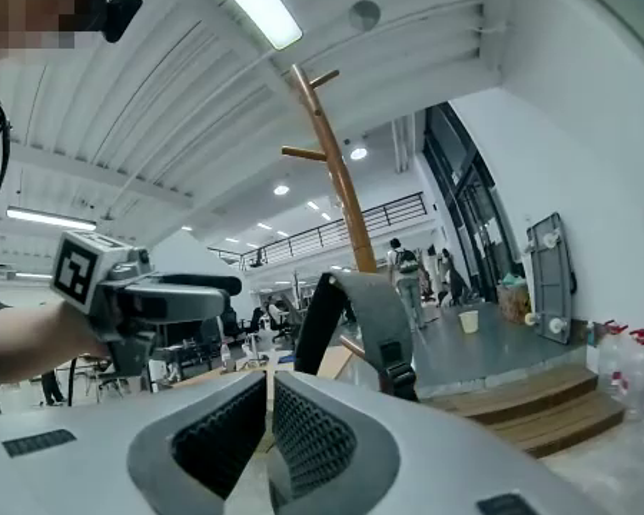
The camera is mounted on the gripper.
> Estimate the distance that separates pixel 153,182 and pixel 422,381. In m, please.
approx. 3.59 m
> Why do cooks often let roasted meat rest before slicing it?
Resting helps the meat keep more of its juices when it is cut.
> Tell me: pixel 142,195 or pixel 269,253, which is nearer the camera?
pixel 142,195
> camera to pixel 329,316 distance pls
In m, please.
approx. 0.34 m
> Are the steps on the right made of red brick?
No, they look wooden.
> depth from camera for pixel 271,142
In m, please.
approx. 2.11 m
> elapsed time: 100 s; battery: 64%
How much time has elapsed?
100 s
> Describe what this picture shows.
A wide-angle view from a gripper in a large, bright indoor workspace, with a wooden coat stand holding a bag by its strap, another gripper on the left, and people and desks in the background.
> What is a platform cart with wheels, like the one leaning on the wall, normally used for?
Moving heavy things around
